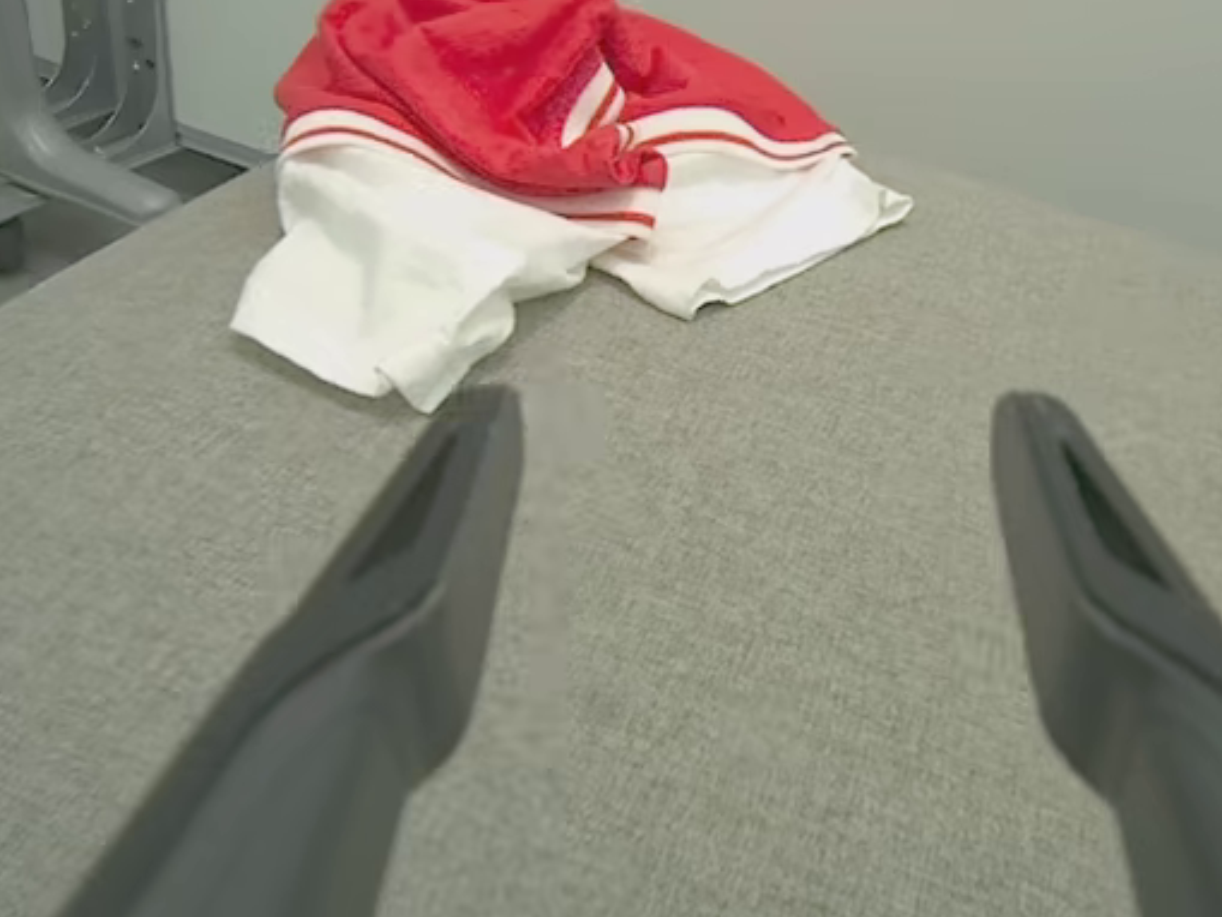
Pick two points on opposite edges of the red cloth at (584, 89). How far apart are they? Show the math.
Physical span: about 20.1 cm
Edge pixels: (290, 69), (810, 106)
Apparent span = sqrt((810 - 290)^2 + (106 - 69)^2) = 521 px
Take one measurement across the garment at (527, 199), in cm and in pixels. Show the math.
Physical span: about 17.5 cm
Edge pixels: (282, 153), (829, 256)
Apparent span = sqrt((829 - 282)^2 + (256 - 153)^2) = 557 px
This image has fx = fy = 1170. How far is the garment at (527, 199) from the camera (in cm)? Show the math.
Depth = focal length * physical span / apparent span = 1170 * 17.5 / 557 = 36.8 cm
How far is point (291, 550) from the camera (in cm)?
25.5
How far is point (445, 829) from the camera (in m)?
0.210
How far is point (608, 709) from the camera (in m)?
0.233
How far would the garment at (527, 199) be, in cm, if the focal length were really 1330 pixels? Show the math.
Depth = focal length * physical span / apparent span = 1330 * 17.5 / 557 = 41.8 cm
